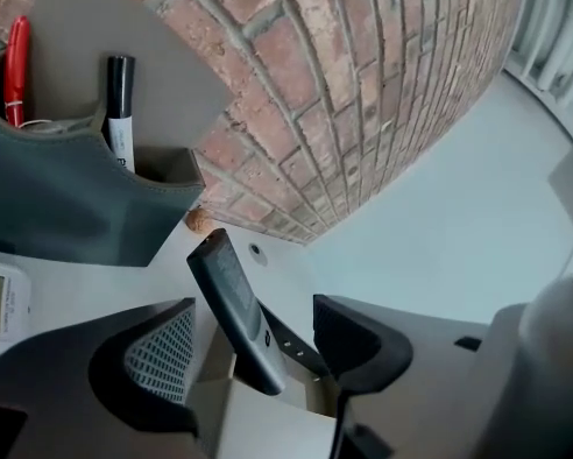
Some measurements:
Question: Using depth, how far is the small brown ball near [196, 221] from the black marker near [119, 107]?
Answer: 0.168 m.

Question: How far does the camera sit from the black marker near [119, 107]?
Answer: 0.064 m.

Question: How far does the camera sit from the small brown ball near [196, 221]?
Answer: 0.217 m.

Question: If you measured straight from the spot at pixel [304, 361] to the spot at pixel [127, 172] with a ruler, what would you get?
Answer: 0.313 m.

